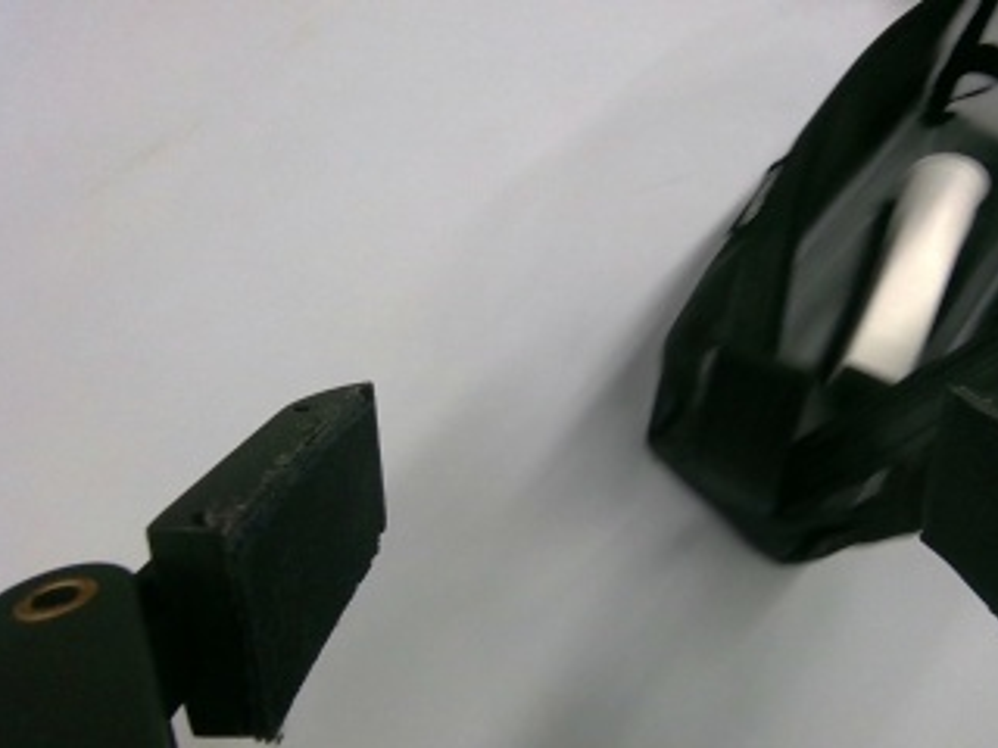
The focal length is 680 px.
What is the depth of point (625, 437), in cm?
20.6
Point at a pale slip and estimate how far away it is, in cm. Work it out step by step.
Pixel: (909, 266)
Endpoints: (883, 253), (947, 278)
Size in pixels = √((947 − 883)² + (278 − 253)²) = 69 px
Real size ≈ 2.1 cm
Depth = focal length × real size ÷ size in pixels = 680 × 2.1 ÷ 69 = 20.7 cm
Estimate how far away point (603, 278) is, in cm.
23.2
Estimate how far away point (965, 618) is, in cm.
18.5
